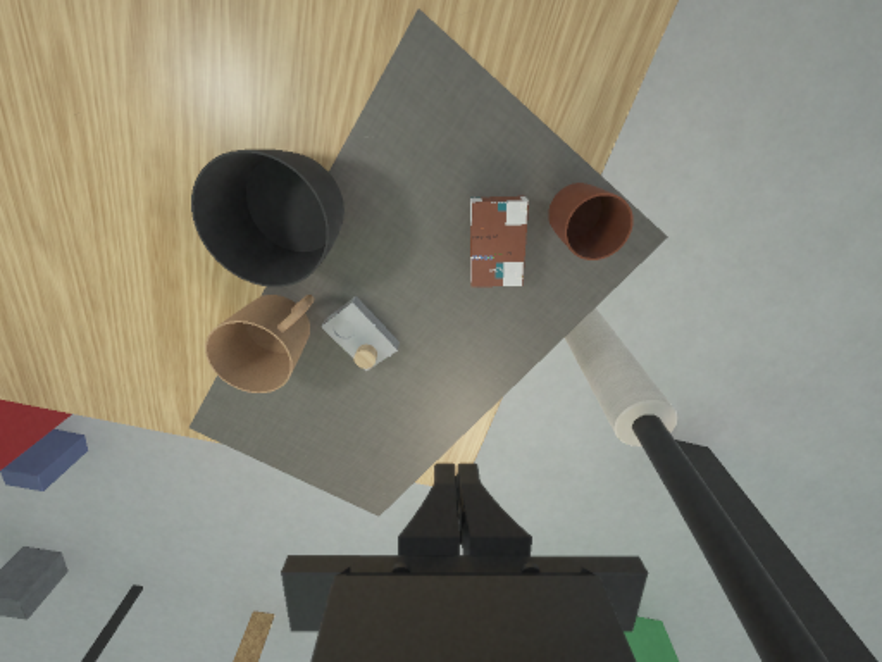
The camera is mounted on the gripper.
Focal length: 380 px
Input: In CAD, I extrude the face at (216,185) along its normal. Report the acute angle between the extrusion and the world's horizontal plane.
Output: 4°
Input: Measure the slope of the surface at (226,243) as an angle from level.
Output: 87°
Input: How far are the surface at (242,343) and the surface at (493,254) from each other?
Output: 34 cm
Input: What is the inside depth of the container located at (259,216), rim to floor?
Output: 9 cm
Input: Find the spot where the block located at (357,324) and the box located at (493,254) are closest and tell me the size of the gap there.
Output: 13 cm
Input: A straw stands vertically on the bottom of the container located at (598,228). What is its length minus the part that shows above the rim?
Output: 8 cm
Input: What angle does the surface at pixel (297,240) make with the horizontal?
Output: 1°
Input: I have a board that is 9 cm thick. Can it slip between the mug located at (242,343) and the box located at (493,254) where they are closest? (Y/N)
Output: Y
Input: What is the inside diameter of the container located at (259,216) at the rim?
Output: 12 cm
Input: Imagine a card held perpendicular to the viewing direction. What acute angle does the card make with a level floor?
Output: 29°
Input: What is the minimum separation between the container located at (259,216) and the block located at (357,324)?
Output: 7 cm
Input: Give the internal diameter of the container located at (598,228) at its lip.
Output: 6 cm
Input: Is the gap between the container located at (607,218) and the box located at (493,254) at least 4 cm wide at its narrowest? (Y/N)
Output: N
